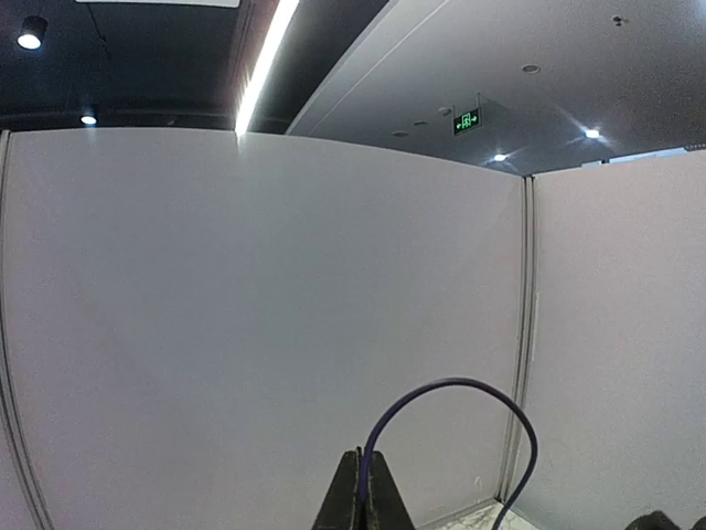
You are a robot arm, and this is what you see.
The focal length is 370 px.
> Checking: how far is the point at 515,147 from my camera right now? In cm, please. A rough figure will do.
337 cm
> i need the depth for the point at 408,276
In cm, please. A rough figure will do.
79 cm
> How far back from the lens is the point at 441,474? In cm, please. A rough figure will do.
85 cm
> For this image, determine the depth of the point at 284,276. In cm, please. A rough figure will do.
68 cm
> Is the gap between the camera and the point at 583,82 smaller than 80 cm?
no
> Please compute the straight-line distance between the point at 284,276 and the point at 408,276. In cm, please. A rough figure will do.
27 cm
